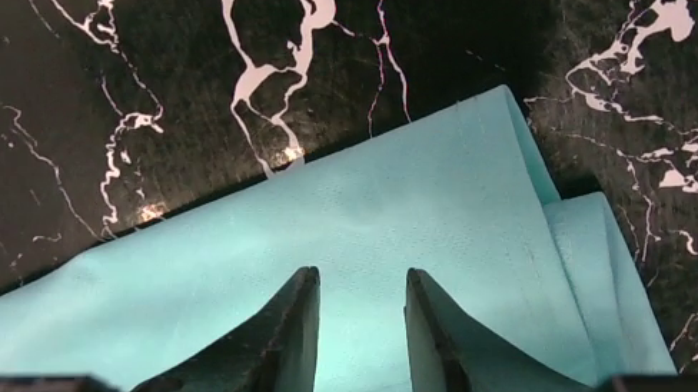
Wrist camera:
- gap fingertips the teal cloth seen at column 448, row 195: 4 cm
